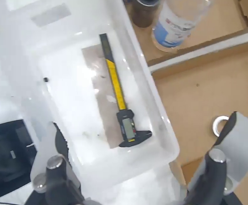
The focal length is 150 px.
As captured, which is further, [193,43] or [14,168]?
[14,168]

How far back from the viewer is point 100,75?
0.320m

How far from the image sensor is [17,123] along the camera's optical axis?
0.726 meters

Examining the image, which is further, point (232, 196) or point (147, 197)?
point (147, 197)

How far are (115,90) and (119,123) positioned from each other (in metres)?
0.069

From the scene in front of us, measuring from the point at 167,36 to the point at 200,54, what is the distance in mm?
89

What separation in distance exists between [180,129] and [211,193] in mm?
274

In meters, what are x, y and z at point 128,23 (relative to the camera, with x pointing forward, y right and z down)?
(0.230, 0.008, -0.116)

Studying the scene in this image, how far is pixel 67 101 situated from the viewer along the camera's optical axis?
31.8 centimetres

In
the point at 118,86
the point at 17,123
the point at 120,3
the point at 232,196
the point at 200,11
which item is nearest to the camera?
the point at 232,196

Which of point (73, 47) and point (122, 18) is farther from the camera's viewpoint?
point (73, 47)

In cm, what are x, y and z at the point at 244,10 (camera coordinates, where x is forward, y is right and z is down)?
(32.3, 27.4, -21.2)

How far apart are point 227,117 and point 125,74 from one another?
9.50 inches

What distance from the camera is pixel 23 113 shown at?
222 millimetres

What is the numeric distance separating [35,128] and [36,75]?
0.132 metres

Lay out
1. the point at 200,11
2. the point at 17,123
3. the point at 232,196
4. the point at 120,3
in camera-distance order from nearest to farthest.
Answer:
the point at 232,196 → the point at 200,11 → the point at 120,3 → the point at 17,123

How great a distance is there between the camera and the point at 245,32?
0.313 m

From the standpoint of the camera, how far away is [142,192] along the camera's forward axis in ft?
1.028

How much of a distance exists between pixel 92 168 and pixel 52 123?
238 mm

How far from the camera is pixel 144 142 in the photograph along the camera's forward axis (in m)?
0.319

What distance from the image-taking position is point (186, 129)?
1.050 ft

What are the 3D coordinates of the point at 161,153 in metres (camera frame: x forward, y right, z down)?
(0.259, 0.068, 0.090)

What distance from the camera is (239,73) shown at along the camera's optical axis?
12.89 inches
